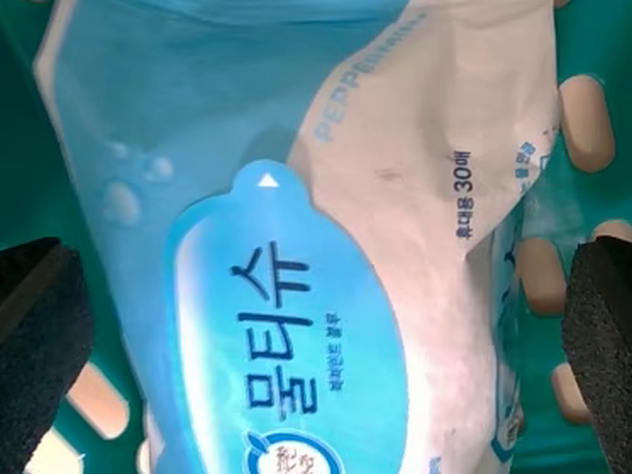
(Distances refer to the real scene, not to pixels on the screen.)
Query: Based on this photo, what's the distance between the spot at [85, 374] and the spot at [441, 51]?
Result: approx. 11.8 cm
Query: Ranking the spot at [34, 391] and the spot at [507, 380] by distance from the camera, which comes out farther?
Result: the spot at [507, 380]
Query: I want to know how far the spot at [441, 51] is from the camera.
Result: approx. 10.5 cm
Query: Need the farther of the spot at [543, 203] and the spot at [329, 43] from the camera.
Result: the spot at [543, 203]
Query: Depth to the spot at [268, 366], please.
Result: approx. 12.2 cm
Query: how far away is the spot at [85, 374] from the camera in this shot
Result: approx. 16.9 cm
